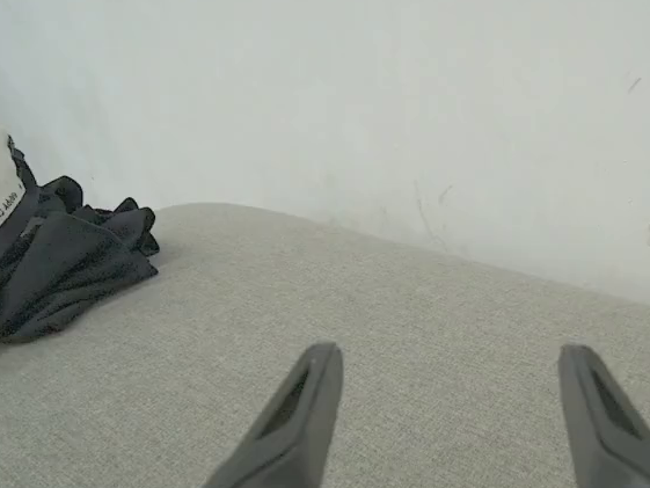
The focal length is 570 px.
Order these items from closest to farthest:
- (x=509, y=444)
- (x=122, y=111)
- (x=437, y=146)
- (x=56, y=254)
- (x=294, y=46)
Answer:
1. (x=509, y=444)
2. (x=56, y=254)
3. (x=437, y=146)
4. (x=294, y=46)
5. (x=122, y=111)

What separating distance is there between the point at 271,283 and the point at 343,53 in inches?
11.96

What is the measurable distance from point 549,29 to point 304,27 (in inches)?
11.86

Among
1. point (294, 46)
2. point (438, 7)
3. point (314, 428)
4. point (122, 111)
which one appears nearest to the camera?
point (314, 428)

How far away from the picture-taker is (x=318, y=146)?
0.742 meters

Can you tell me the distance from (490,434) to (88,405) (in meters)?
0.230

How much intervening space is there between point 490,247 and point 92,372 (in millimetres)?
390

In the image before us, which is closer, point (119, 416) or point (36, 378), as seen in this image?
point (119, 416)

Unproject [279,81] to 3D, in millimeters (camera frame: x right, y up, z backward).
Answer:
(-52, 197, -743)

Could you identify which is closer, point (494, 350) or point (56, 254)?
point (494, 350)

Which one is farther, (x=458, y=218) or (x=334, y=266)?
(x=458, y=218)

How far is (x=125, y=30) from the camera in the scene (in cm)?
93.8

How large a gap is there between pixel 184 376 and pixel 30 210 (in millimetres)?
199

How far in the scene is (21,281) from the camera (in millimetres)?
449

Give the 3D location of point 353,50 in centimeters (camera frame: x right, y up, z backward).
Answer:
(3.2, 20.5, -63.1)

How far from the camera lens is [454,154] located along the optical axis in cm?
58.7

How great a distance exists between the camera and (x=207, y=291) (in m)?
0.467

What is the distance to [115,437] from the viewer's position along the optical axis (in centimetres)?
32.4

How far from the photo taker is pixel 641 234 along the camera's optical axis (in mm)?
464

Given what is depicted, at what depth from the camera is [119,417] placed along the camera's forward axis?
0.337 metres

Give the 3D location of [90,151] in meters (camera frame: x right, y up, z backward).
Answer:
(-0.431, 0.171, -1.208)

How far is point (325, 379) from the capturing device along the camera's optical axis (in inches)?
3.95

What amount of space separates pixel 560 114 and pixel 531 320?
0.212 metres
